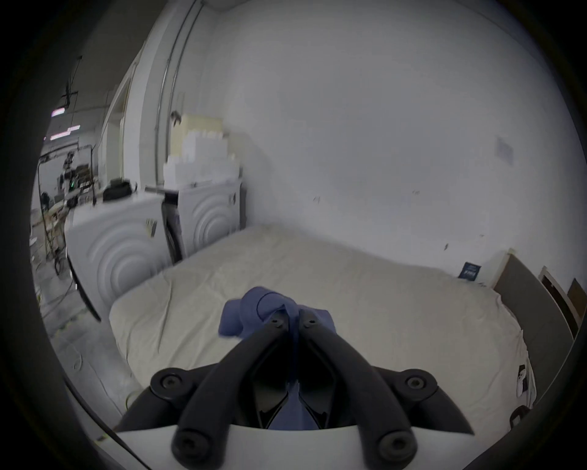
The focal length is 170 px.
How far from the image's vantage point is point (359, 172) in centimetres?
101.3

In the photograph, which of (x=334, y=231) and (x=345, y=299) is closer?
(x=345, y=299)

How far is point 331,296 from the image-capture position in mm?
693

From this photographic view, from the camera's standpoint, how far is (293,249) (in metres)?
1.032

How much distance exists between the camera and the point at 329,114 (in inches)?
37.39

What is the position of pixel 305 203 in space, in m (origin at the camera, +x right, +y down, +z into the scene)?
(0.086, -0.234, 1.245)

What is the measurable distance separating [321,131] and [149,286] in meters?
1.325

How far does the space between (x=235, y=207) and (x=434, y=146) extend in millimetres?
1472

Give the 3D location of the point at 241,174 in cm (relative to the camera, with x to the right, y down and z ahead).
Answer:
(-45.6, -53.4, 140.9)

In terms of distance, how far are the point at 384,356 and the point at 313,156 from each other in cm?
116.6

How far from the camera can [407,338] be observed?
481mm

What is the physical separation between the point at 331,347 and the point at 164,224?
1.012 m

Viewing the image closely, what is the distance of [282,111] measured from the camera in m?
1.072

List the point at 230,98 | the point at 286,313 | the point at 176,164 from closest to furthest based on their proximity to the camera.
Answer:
the point at 286,313
the point at 176,164
the point at 230,98

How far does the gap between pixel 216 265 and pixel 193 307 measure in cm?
28.8

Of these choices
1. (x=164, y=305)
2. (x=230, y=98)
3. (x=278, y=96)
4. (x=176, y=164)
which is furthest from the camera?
(x=230, y=98)

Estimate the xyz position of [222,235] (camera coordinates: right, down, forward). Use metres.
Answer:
(-0.538, -0.003, 1.233)

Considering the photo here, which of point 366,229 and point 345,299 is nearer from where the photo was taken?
point 345,299

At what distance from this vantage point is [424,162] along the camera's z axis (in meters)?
0.803

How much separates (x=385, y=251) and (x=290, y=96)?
131.0 cm

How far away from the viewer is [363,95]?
0.809m

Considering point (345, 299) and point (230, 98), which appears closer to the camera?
point (345, 299)

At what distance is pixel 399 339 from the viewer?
1.583 ft
